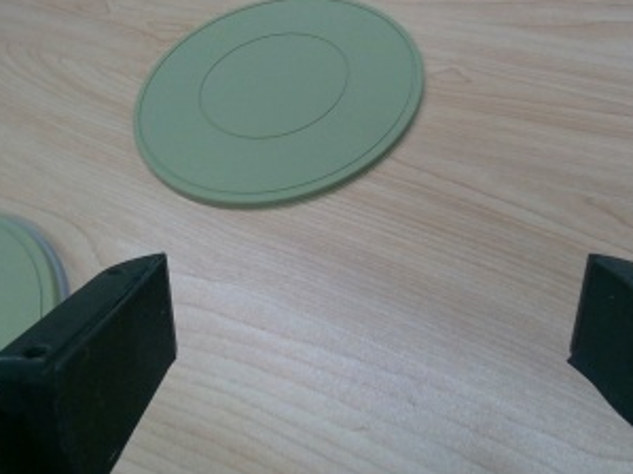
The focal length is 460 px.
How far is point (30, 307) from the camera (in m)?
0.195
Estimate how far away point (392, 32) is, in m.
0.262
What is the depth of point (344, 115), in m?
0.236
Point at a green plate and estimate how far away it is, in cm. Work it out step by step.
Location: (280, 100)
Opposite edges: (138, 148), (418, 55)
Size in the image = √((418 - 138)² + (148 - 55)²) = 295 px
Physical size ≈ 15.9 cm
Distance = focal length · physical size / size in the image = 460 · 15.9 / 295 = 24.8 cm
